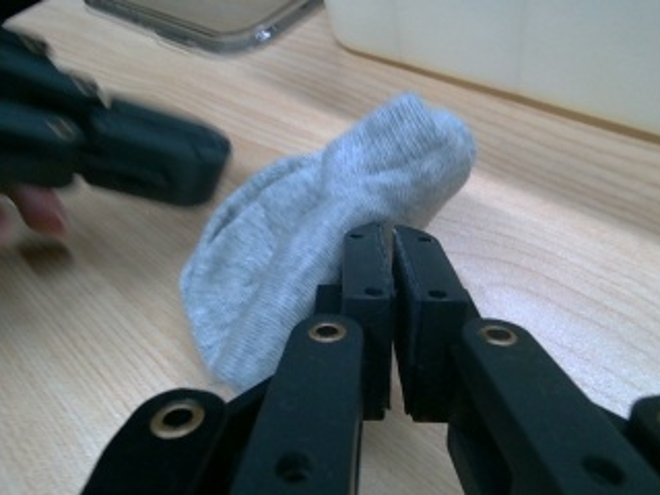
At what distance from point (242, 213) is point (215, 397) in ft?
0.25

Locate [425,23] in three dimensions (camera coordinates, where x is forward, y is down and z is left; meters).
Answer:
(0.179, -0.091, -0.039)

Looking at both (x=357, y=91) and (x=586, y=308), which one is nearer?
(x=586, y=308)

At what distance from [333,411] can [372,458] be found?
2.66 inches

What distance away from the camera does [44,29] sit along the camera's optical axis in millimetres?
326

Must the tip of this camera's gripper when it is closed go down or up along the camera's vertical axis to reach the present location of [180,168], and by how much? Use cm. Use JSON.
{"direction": "up", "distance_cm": 3.3}

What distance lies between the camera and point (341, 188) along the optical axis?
0.09m

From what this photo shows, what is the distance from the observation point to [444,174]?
96mm

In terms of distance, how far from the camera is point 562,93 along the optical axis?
160 mm

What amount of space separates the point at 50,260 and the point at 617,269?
203 millimetres

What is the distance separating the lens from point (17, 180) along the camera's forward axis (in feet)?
0.40

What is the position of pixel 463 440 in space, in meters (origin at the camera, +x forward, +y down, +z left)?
(0.069, 0.030, -0.021)

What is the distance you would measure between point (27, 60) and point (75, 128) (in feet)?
0.11

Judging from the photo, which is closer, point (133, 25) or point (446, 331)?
point (446, 331)

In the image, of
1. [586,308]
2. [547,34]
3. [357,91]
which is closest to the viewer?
[586,308]

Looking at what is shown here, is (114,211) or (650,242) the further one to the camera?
(114,211)

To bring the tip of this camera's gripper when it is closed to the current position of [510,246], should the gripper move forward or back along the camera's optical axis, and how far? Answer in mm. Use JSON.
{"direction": "forward", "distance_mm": 28}

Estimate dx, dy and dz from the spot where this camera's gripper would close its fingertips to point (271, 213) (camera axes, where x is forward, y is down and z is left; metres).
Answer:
(0.011, -0.018, 0.030)

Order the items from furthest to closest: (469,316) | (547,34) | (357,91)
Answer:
(357,91) > (547,34) > (469,316)

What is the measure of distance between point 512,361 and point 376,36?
18.1 centimetres

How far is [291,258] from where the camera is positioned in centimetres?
9.5

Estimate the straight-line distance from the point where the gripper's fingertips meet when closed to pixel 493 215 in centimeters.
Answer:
5.9

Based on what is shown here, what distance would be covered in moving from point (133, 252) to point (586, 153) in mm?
172

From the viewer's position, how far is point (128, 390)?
14.0 cm

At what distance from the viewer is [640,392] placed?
10.7cm

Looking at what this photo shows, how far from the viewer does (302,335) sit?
6.9 cm

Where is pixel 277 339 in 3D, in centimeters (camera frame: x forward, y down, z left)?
(9.4, 1.9, 1.1)
